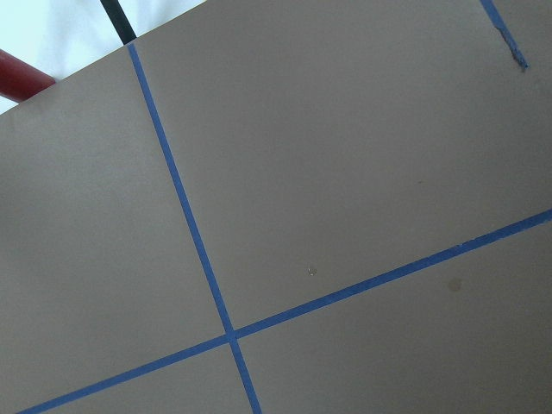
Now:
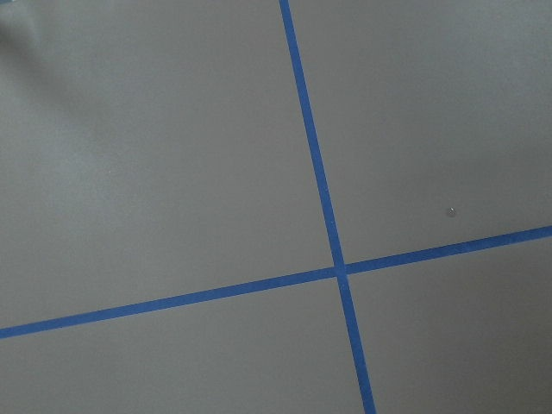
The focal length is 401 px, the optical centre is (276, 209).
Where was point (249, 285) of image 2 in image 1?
[162, 361]
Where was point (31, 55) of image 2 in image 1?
out of view
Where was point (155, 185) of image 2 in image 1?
[76, 287]
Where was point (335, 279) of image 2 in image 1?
[228, 344]
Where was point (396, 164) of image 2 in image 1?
[262, 235]
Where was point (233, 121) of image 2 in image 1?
[127, 220]
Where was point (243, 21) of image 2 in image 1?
[120, 127]
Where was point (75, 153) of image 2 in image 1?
[10, 270]
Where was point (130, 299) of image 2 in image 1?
[74, 387]
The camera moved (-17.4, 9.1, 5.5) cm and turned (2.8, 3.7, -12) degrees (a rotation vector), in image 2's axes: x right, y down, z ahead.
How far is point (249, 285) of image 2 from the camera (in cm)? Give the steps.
Same point in image 1: (162, 361)
Lens distortion: small
With the camera's turn undone = (162, 361) rotated by (-2.8, -3.7, 12) degrees = (98, 356)
Shift in x = 98 − 249 = -151 px
Pixels from centre = 98 − 276 = -178 px
Depth = (focal length × move right − pixels from centre × move ahead) / shift = (401 × (-17.4) − (-178) × 5.5) / (-151) = (-6977.4 − (-979)) / (-151) = -5998.4 / (-151) = 39.7 cm
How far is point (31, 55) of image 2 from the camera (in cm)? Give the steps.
Same point in image 1: out of view, so can't triangulate
Depth ≈ 48.6 cm
